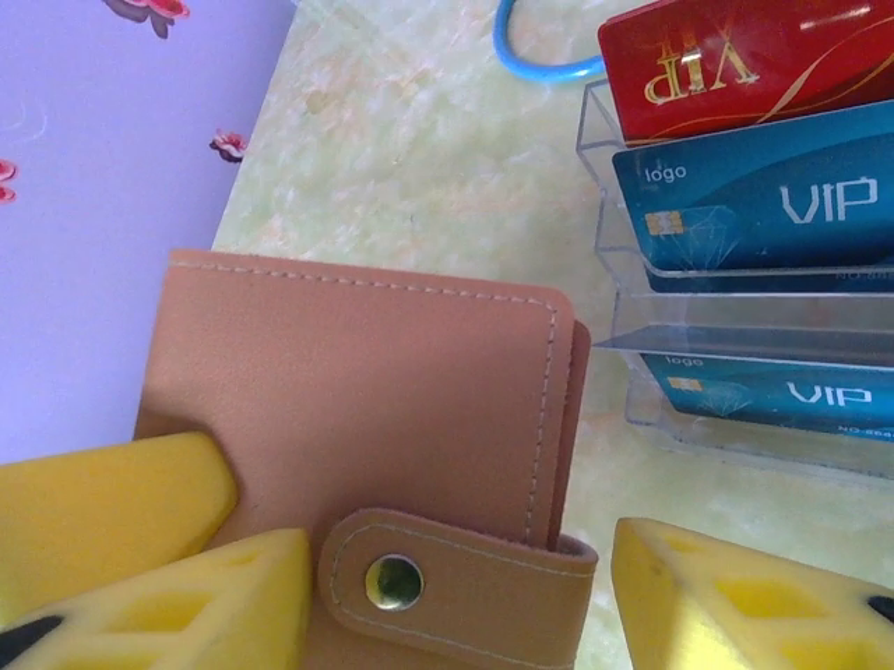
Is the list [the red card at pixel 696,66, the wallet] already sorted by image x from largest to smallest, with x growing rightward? yes
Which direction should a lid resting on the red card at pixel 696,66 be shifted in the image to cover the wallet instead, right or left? left
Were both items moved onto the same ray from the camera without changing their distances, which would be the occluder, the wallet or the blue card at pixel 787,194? the wallet
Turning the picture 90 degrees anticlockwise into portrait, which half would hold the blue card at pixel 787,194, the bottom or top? top
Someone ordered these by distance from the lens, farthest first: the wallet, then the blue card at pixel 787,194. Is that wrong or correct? wrong
